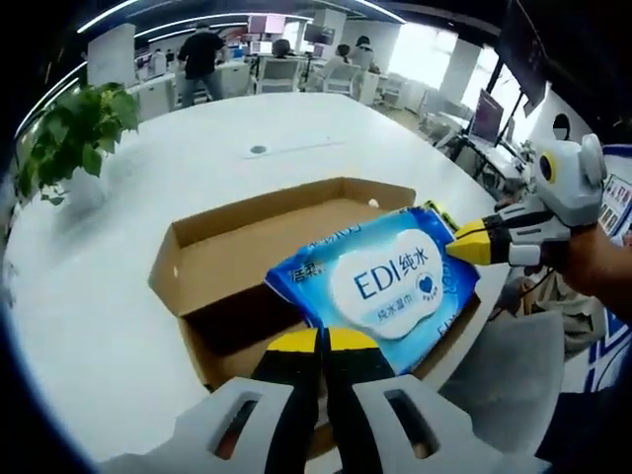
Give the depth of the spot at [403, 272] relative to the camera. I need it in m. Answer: 0.153 m
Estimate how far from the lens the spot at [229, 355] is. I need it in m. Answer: 0.193 m
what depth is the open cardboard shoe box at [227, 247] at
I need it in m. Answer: 0.242 m
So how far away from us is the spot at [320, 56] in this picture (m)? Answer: 2.650 m
